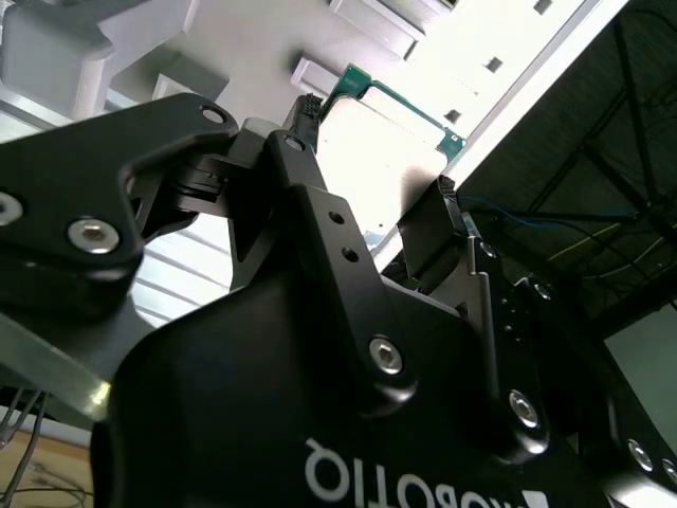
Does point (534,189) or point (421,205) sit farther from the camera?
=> The more distant is point (534,189).
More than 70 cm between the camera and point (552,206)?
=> yes
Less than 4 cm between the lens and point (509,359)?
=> no
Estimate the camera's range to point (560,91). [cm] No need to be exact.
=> Somewhere near 107 cm.
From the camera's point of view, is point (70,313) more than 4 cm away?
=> yes
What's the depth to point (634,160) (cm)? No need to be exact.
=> I'd estimate 118 cm.
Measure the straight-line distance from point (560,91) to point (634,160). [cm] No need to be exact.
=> ~33 cm
